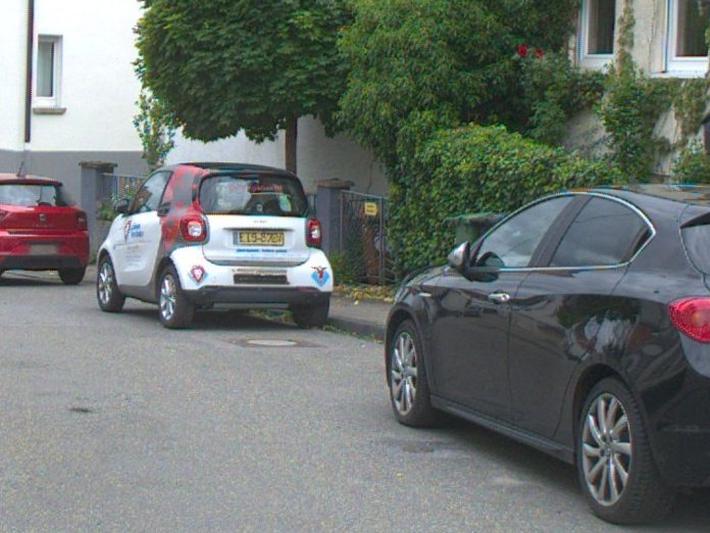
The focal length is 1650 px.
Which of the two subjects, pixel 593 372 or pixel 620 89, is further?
pixel 620 89

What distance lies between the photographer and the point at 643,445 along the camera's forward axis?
7292 millimetres

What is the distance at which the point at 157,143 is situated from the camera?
25971mm

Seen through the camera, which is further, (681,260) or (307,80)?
(307,80)

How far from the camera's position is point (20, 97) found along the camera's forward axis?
30.3 metres

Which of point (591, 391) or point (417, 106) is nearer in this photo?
point (591, 391)

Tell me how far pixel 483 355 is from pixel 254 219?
7028 mm

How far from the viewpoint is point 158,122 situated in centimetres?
2612

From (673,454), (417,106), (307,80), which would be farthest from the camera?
(307,80)

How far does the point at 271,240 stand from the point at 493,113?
3.85 m

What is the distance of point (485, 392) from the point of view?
8909 millimetres

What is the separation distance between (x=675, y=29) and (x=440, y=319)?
8.19 metres

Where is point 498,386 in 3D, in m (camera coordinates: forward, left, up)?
(8.86, -0.75, -0.60)

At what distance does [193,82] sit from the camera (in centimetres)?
2173

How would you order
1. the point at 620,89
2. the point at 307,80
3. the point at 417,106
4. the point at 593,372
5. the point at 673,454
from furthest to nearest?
1. the point at 307,80
2. the point at 417,106
3. the point at 620,89
4. the point at 593,372
5. the point at 673,454

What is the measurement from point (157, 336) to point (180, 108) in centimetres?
855

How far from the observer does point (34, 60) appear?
1195 inches

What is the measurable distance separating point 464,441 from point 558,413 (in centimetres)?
137

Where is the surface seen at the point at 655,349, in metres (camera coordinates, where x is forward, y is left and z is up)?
(7.21, -1.27, -0.33)

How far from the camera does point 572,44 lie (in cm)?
1844

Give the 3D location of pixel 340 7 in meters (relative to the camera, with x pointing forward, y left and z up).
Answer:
(20.90, 0.18, 3.14)

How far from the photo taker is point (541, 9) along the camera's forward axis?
18.4m

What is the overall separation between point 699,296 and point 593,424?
0.89 metres
